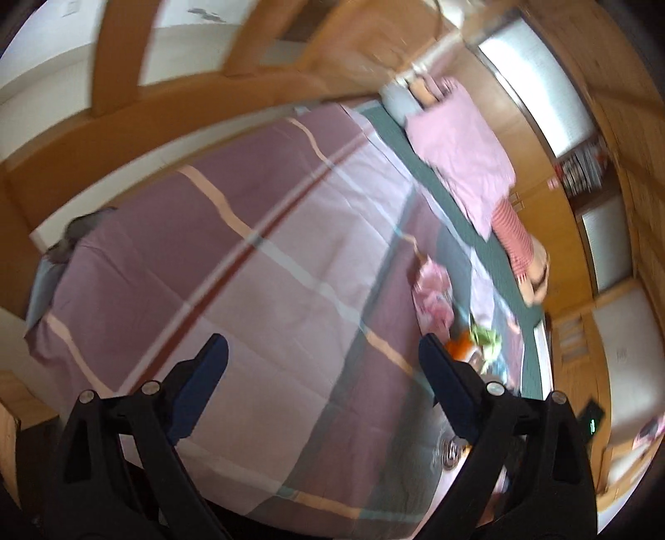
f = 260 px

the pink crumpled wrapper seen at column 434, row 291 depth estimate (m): 0.343
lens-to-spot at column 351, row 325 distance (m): 0.283
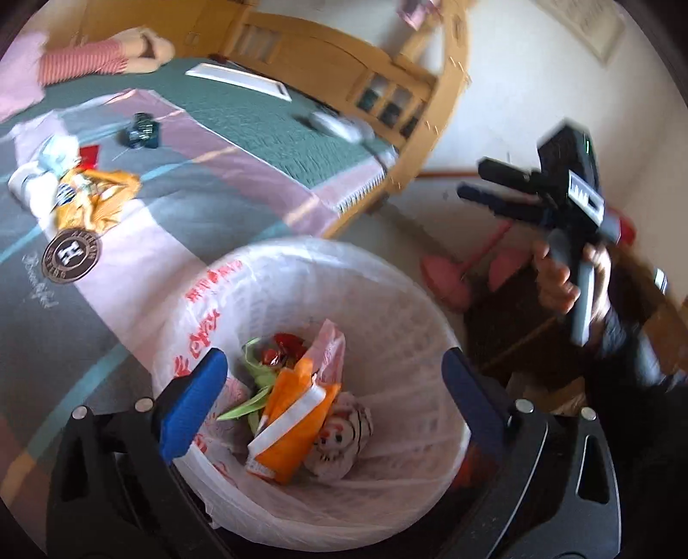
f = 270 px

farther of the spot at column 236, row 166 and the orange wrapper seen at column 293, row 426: spot at column 236, row 166
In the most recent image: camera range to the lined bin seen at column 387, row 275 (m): 0.283
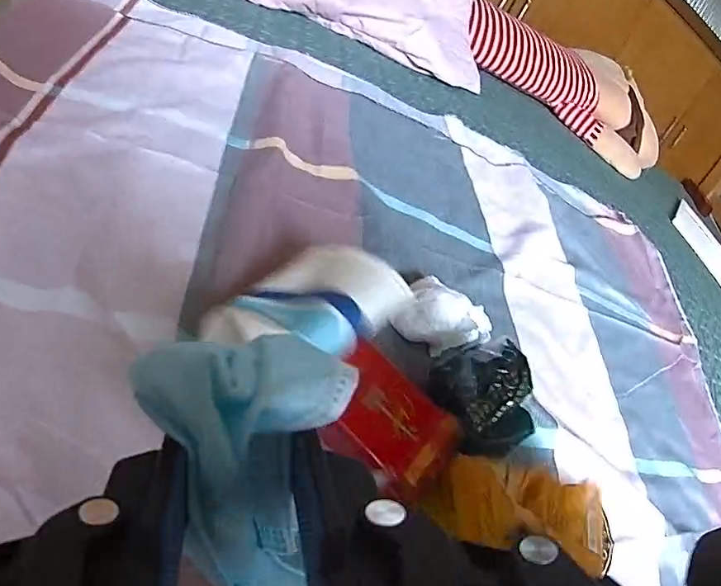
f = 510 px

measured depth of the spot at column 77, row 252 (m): 0.246
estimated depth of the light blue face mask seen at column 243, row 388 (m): 0.103
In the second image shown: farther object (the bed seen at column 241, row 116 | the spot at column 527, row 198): bed seen at column 241, row 116
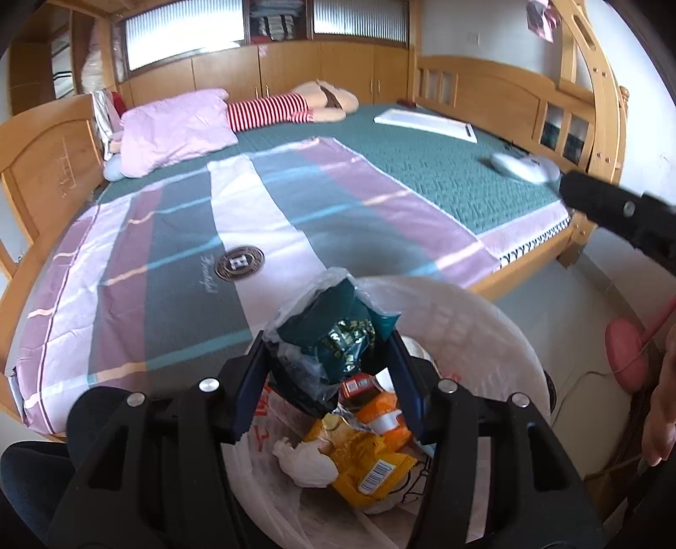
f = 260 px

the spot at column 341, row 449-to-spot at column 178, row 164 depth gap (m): 0.558
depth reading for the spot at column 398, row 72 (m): 1.389
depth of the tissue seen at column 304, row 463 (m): 0.188
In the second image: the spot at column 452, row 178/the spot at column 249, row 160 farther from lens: spot at column 452, row 178
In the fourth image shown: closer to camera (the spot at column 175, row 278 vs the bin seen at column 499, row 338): bin seen at column 499, row 338
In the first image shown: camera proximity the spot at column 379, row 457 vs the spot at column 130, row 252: spot at column 130, row 252
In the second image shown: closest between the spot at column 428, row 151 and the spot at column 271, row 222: spot at column 271, row 222
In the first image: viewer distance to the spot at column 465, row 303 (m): 0.488
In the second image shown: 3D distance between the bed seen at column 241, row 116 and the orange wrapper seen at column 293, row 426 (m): 0.735
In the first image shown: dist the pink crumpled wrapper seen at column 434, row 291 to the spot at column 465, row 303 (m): 0.211
